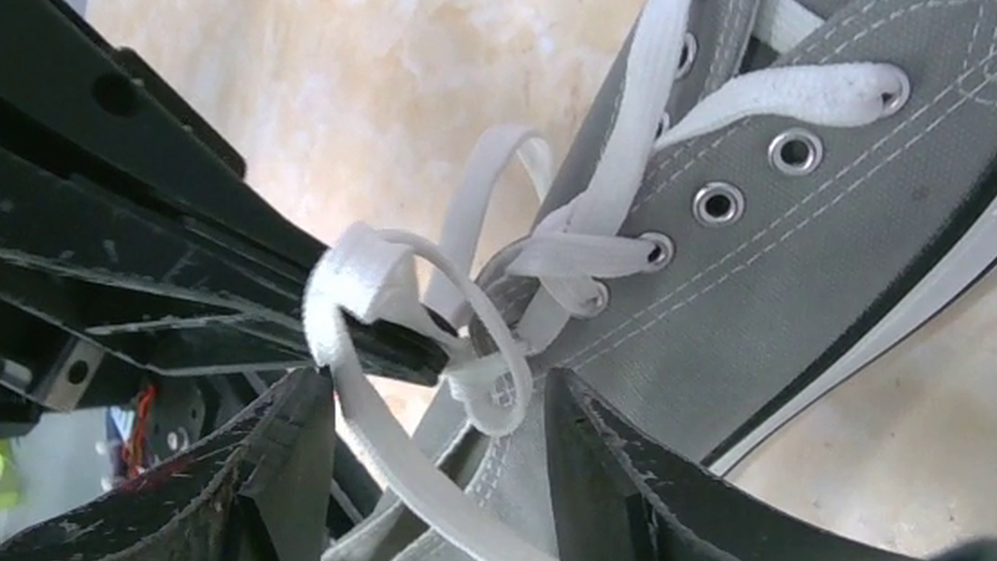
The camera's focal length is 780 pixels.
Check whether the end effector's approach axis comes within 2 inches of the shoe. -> no
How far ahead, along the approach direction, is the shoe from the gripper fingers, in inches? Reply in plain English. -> The along-axis distance from the fingertips to the shoe works out to 1.3 inches.
